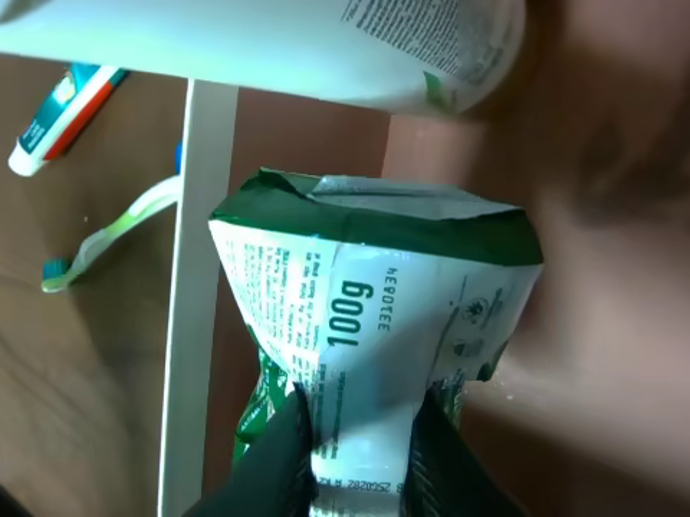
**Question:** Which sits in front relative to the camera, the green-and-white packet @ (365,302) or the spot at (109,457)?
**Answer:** The green-and-white packet @ (365,302)

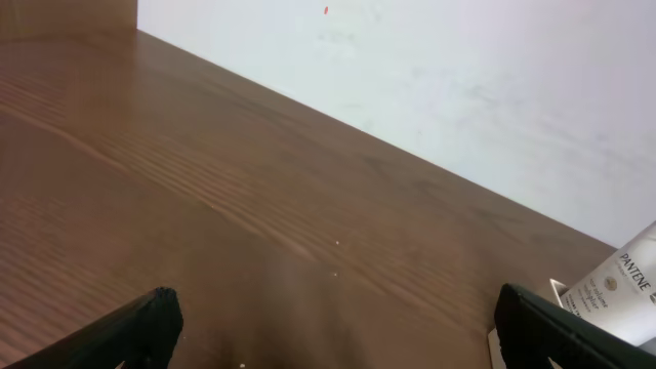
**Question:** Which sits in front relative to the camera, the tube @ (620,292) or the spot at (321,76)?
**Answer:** The tube @ (620,292)

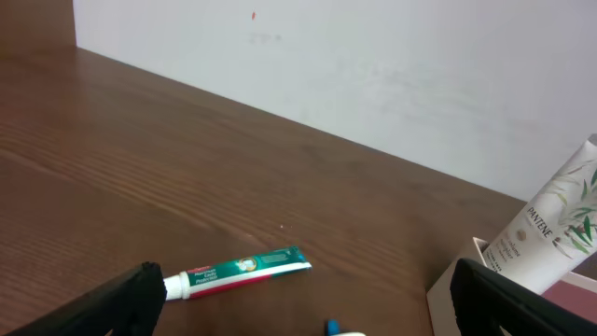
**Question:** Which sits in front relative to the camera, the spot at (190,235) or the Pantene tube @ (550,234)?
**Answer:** The Pantene tube @ (550,234)

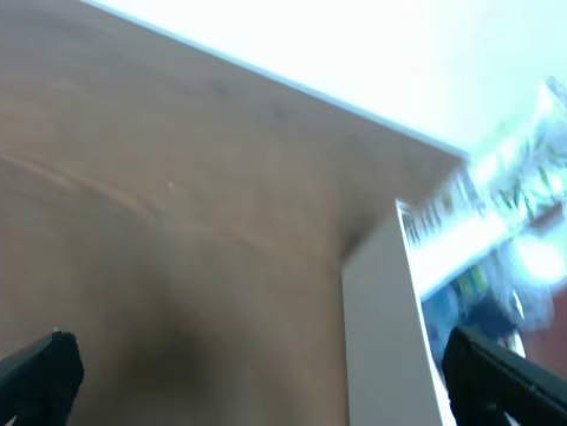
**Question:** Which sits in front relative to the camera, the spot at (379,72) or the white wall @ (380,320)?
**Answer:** The white wall @ (380,320)

